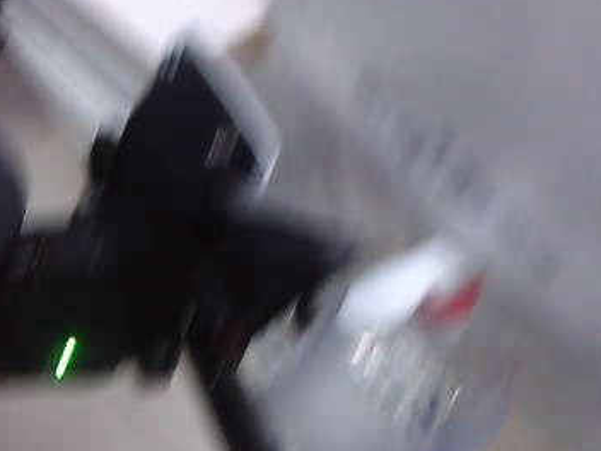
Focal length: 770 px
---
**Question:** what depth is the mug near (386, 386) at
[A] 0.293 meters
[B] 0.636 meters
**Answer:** [A]

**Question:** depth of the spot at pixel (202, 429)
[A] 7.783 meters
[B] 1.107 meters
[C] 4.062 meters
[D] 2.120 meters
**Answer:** [B]

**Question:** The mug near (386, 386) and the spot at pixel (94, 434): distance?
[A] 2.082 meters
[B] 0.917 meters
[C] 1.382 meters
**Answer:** [B]

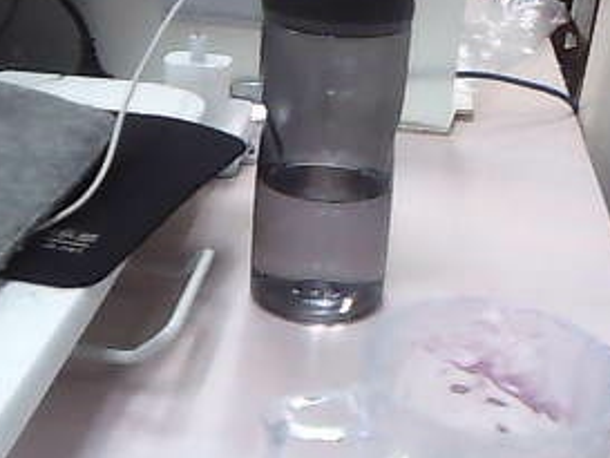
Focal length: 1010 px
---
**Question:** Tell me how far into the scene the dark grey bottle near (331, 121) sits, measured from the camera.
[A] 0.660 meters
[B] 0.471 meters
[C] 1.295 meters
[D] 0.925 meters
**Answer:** [B]

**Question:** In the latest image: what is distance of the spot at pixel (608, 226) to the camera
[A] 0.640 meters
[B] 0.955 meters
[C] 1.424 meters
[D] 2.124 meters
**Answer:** [A]

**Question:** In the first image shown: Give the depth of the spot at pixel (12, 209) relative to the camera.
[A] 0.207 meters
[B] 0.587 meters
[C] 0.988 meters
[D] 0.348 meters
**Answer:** [A]

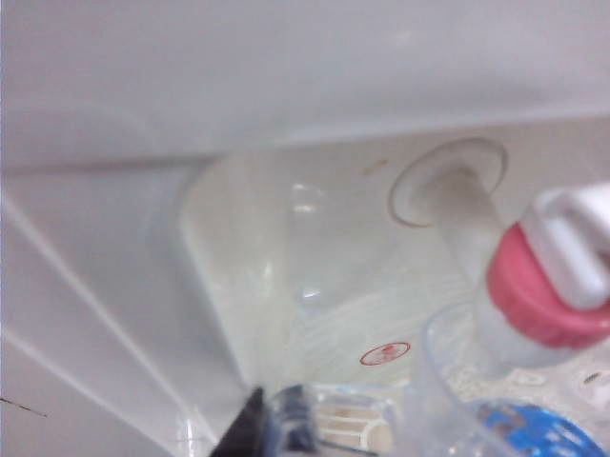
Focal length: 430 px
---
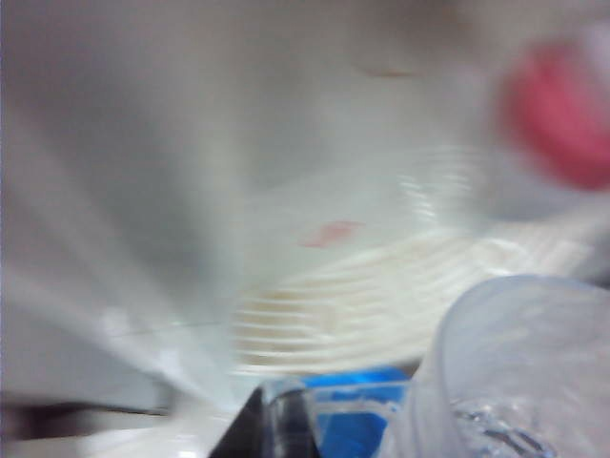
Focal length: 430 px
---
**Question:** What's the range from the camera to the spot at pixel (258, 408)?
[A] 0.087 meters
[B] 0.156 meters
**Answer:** [A]

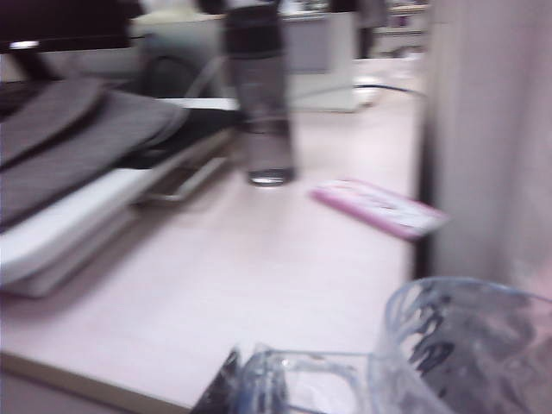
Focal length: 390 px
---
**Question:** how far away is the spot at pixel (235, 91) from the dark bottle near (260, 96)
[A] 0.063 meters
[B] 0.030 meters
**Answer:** [B]

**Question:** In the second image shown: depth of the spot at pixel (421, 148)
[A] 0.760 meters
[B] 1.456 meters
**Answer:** [A]

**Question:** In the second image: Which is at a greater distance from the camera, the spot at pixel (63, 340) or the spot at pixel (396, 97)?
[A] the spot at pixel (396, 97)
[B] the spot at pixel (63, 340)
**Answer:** [A]

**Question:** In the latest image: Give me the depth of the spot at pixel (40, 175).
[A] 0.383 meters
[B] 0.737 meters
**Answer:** [A]

